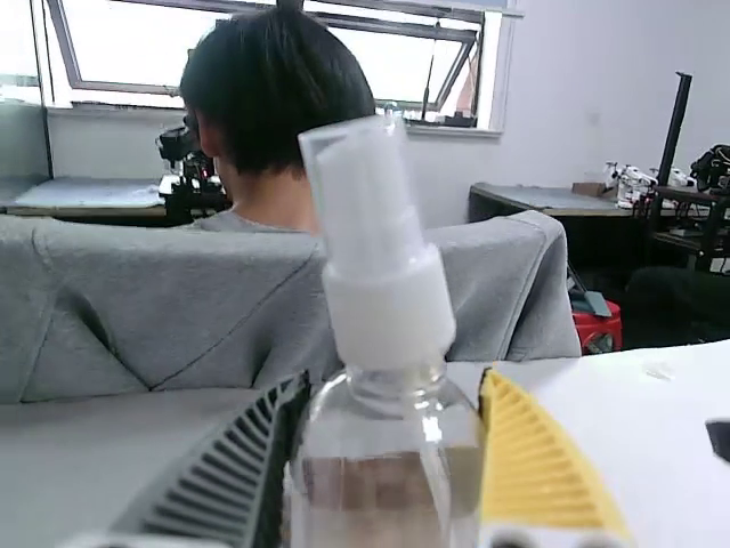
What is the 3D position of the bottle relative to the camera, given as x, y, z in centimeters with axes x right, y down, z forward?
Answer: [0.4, 3.5, 9.8]
